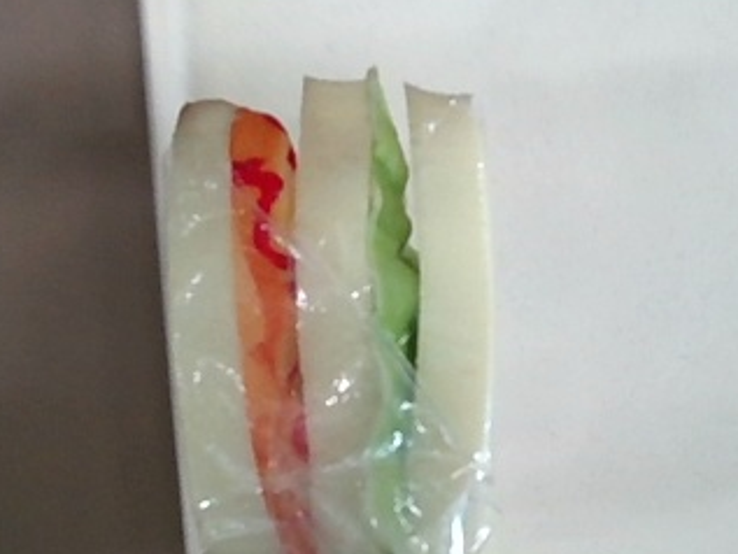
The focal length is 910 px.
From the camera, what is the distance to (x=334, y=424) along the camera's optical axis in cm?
12.5

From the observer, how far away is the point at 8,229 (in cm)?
27.0

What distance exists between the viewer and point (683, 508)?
0.310m

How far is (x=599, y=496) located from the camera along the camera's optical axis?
0.306 metres

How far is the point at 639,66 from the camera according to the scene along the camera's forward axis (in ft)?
0.849

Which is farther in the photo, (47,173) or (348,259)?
(47,173)

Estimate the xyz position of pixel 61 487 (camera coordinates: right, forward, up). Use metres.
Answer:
(-0.099, 0.298, -0.069)

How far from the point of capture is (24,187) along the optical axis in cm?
26.6

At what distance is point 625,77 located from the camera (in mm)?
260

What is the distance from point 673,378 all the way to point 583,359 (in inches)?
1.28

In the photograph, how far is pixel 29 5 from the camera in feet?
0.823

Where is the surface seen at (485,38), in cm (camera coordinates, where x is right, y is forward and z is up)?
(3.3, 25.5, 6.7)

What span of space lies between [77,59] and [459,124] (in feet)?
0.477

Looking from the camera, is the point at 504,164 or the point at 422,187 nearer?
the point at 422,187

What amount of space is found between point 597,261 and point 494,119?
0.056m

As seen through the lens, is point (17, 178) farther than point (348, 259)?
Yes

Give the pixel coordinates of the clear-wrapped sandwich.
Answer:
[338,352]

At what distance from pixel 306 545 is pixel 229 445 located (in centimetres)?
1.8
